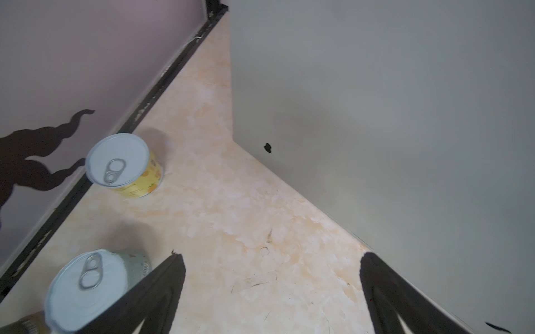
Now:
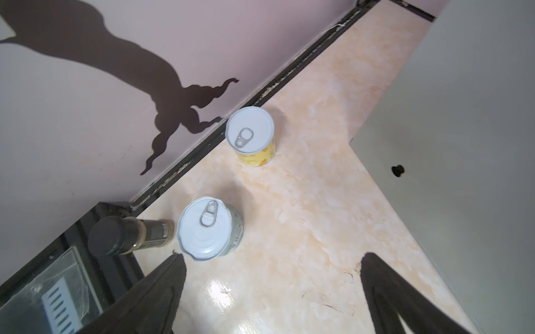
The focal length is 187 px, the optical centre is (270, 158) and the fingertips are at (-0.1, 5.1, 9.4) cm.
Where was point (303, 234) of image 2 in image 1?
[215, 237]
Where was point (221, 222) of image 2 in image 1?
[112, 272]
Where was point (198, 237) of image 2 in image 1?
[82, 305]
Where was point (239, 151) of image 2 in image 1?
[112, 186]
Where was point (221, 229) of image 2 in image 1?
[114, 280]
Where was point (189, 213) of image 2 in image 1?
[60, 284]
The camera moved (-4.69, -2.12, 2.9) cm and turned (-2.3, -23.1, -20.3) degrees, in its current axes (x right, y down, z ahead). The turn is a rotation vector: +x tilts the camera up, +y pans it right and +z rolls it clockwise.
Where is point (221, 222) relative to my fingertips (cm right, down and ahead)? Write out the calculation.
Match in image 1: (112, 272)
Lens distortion: small
With the camera's turn undone = (112, 272) rotated by (2.3, 23.1, 20.3) degrees = (193, 203)
Shift in x = 193 - 221 = -28 px
Pixels from centre = 193 - 270 = -77 px
Depth = (focal length * move right - pixels from centre * move ahead) / shift = (187 * (-4.69) - (-77) * 2.9) / (-28) = (-877.03 - (-223.3)) / (-28) = -653.73 / (-28) = 23.3 cm
Right of the camera: about -6.2 cm
Down from the camera: about 7.4 cm
Offset = (right, down, depth) - fingertips = (-6.2, 7.4, 23.3) - (-0.1, 5.1, 9.4) = (-6.1, 2.3, 13.9) cm
Would closing now pinch that exact spot? no
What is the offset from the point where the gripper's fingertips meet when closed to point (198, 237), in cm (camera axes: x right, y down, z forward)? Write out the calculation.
Match in image 1: (82, 305)
Lens distortion: small, but non-square pixels can throw off triangulation
Depth by eye: about 23.9 cm
Right of the camera: about -9.3 cm
Down from the camera: about 9.4 cm
Offset = (right, down, depth) - fingertips = (-9.3, 9.4, 23.9) - (-0.1, 5.1, 9.4) = (-9.2, 4.3, 14.5) cm
Would closing now pinch that exact spot? no
